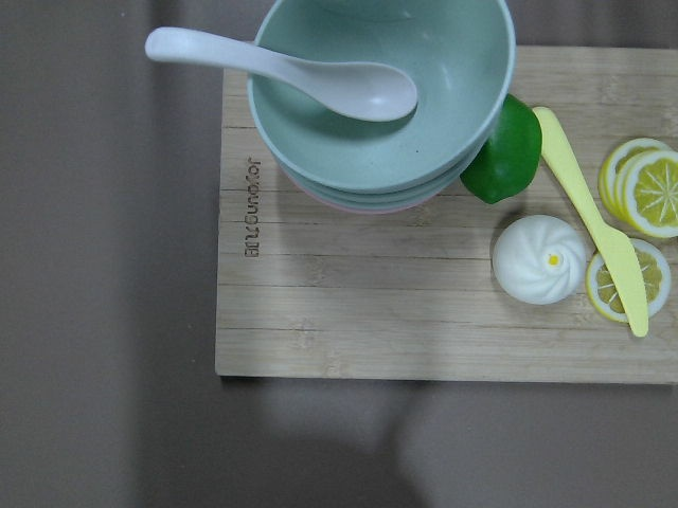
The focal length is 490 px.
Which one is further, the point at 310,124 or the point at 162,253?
the point at 162,253

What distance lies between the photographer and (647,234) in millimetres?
338

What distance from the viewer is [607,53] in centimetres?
35.5

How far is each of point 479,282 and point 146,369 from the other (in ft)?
0.815

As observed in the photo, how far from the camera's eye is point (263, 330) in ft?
1.142

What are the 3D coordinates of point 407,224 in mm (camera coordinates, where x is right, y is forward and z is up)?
(48, 351, 20)

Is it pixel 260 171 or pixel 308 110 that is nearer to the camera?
pixel 308 110

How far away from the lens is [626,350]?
13.71 inches

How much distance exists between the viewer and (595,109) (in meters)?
0.354

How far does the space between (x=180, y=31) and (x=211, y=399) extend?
24.4 cm

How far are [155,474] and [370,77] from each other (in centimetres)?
31.1

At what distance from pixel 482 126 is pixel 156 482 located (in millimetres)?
325

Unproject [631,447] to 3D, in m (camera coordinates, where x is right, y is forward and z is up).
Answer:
(0.210, 0.351, -0.140)

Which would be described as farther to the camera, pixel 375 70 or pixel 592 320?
pixel 592 320

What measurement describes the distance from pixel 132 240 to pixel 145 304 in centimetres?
4.8

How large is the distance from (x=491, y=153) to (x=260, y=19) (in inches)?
7.90

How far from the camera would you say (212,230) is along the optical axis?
1.180ft

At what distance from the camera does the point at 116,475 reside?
0.354m

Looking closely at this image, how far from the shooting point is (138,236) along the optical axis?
0.360 metres

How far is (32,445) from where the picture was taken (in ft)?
1.164

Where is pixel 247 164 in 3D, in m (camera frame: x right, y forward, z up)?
(-0.067, 0.351, 0.063)
